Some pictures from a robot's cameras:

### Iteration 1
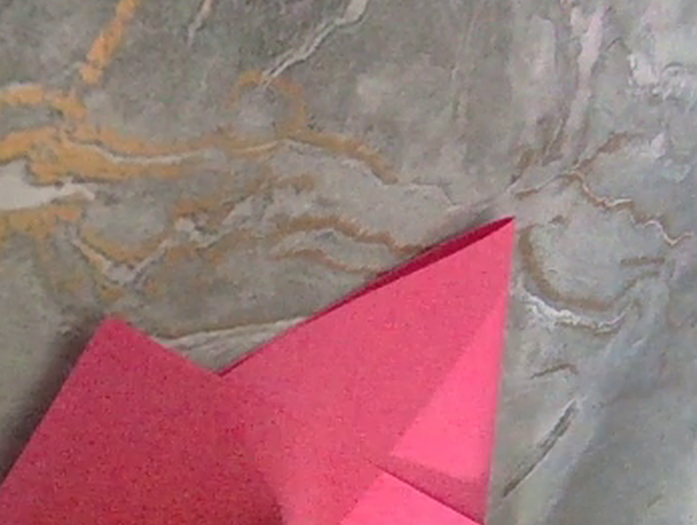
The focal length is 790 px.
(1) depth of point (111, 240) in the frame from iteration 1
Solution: Point (111, 240) in the frame from iteration 1 sits about 2.4 inches away.

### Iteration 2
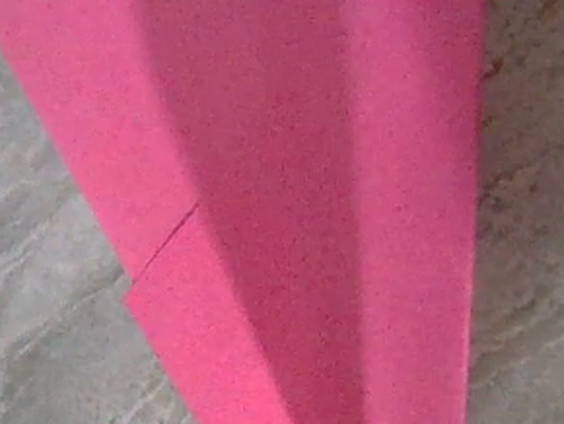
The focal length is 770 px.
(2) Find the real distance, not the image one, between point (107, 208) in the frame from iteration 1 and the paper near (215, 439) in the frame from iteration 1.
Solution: They're about 1.1 inches apart.
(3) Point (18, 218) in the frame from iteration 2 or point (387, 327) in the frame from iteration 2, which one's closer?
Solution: Point (387, 327) in the frame from iteration 2 is closer to the camera.

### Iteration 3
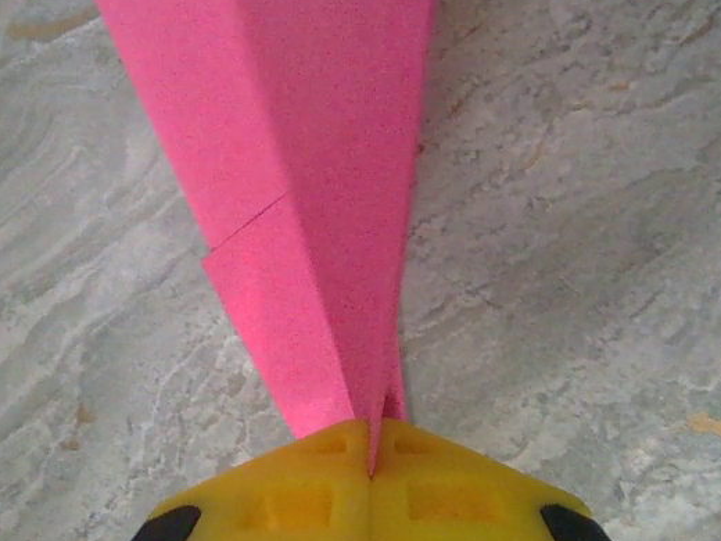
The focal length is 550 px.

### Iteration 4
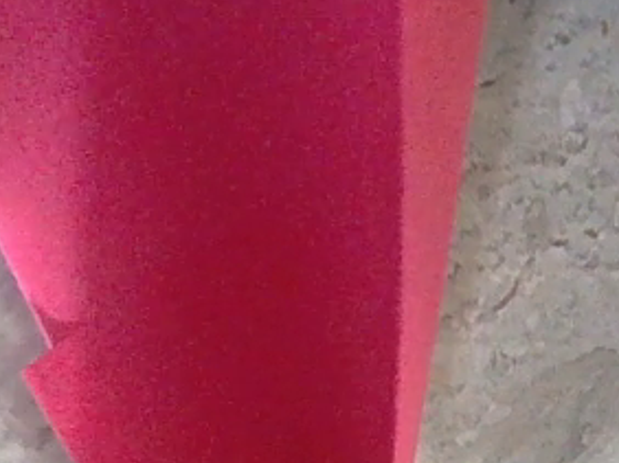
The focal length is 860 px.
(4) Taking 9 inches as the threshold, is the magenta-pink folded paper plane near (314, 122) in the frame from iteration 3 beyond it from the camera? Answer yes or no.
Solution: No.
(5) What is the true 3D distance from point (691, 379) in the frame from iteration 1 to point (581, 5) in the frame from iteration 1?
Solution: That's roughly 5.1 inches.

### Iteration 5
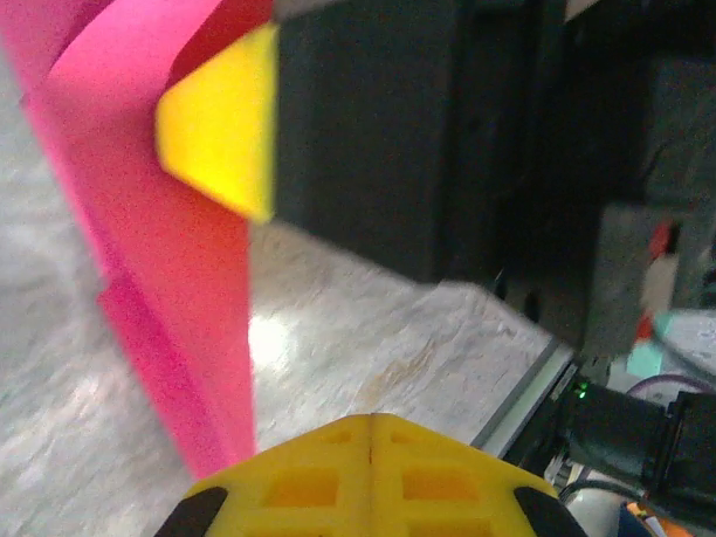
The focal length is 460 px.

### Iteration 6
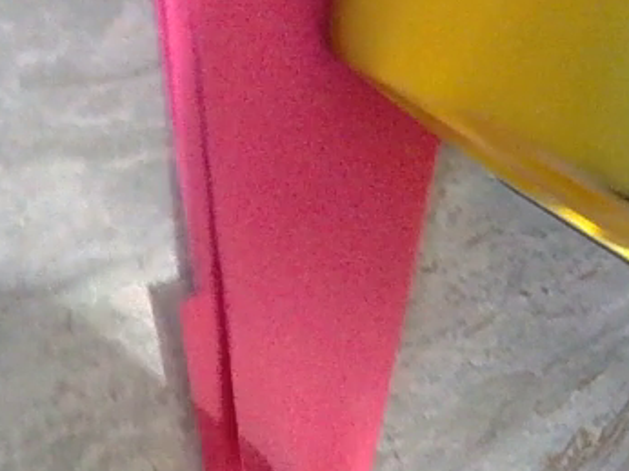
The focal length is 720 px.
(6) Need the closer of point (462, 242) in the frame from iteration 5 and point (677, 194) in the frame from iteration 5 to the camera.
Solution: That's point (677, 194) in the frame from iteration 5.
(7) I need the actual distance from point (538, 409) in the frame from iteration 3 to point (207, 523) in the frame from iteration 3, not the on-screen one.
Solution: About 2.5 inches, straight-line.
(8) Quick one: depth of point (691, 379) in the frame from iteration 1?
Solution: Around 8.1 inches.
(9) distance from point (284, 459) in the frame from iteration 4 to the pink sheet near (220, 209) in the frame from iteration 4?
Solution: I'd say 1.0 inches.
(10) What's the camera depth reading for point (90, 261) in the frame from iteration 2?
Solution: 4.5 inches, roughly.
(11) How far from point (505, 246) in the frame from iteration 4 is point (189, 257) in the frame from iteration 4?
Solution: roughly 1.8 inches
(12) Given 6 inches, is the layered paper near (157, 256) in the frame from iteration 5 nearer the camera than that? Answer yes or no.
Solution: Yes.
